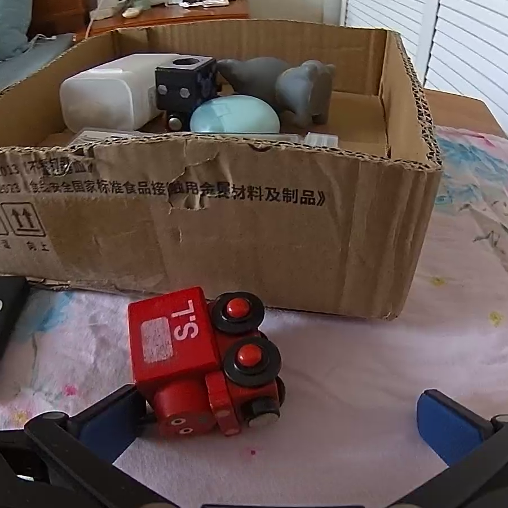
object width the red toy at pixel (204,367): 4.8 centimetres.
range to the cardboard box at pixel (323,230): 13.9 centimetres.
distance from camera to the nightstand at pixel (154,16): 90.2 centimetres.
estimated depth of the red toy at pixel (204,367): 13.1 centimetres.
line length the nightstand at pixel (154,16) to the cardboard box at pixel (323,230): 110.7 centimetres.
